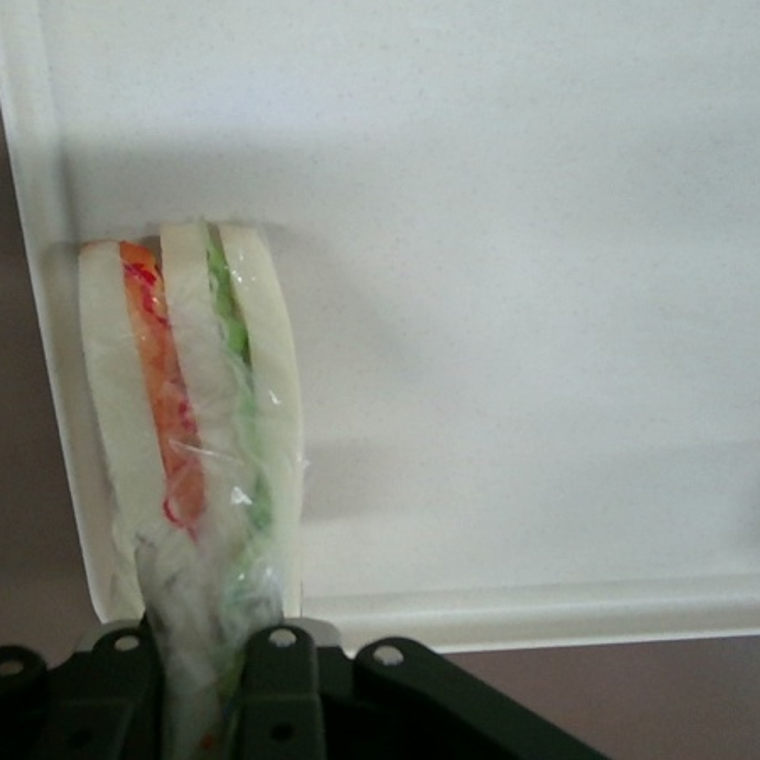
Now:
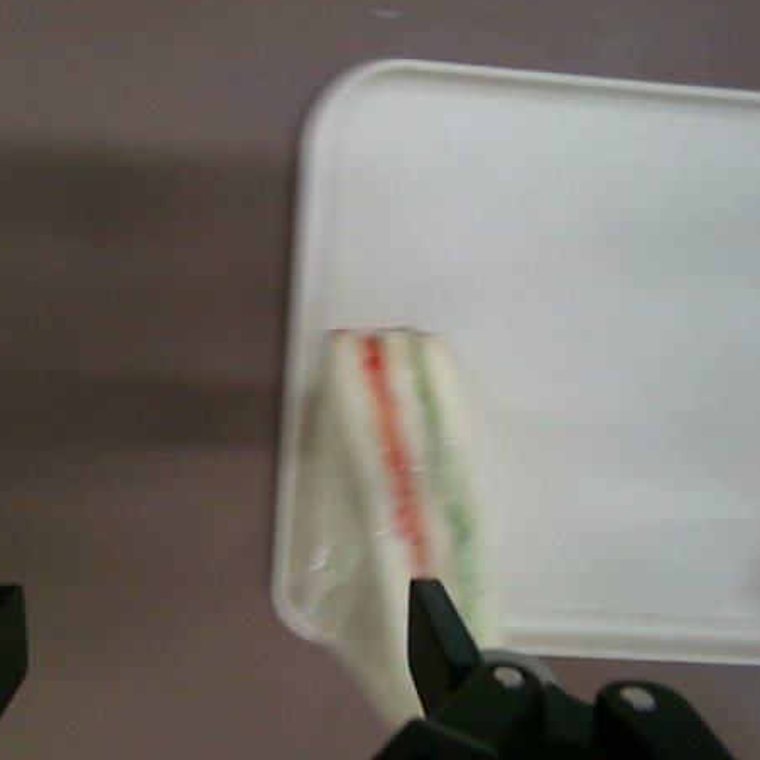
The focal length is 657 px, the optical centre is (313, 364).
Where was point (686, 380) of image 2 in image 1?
[624, 249]
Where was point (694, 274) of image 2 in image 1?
[614, 82]
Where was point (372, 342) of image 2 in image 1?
[146, 244]
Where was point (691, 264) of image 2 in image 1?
[607, 66]
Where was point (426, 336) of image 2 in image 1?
[235, 227]
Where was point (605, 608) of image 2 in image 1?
[556, 582]
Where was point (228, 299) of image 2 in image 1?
out of view
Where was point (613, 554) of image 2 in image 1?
[556, 509]
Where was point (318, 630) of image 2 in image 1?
hidden
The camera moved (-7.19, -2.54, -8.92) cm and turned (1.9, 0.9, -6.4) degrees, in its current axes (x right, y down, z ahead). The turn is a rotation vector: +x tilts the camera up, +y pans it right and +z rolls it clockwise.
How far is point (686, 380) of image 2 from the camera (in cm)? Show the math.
In image 1: (624, 249)
Lens distortion: small
Without the rotation = (624, 249) rotated by (-1.9, -0.9, 6.4) degrees = (620, 306)
Parallax in y = 306 - 380 = -74 px
Pixels from centre = 306 - 364 = -58 px
Depth = (focal length × move down - pixels from centre × move ahead) / parallax = (657 × (-2.54) - (-58) × (-8.92)) / (-74) = (-1668.78 - 517.36) / (-74) = -2186.14 / (-74) = 29.5 cm
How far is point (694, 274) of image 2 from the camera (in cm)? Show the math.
In image 1: (614, 82)
Lens distortion: small
Without the rotation = (614, 82) rotated by (-1.9, -0.9, 6.4) degrees = (626, 143)
Parallax in y = 143 - 274 = -131 px
Pixels from centre = 143 - 364 = -221 px
Depth = (focal length × move down - pixels from centre × move ahead) / parallax = (657 × (-2.54) - (-221) × (-8.92)) / (-131) = (-1668.78 - 1971.32) / (-131) = -3640.1 / (-131) = 27.8 cm
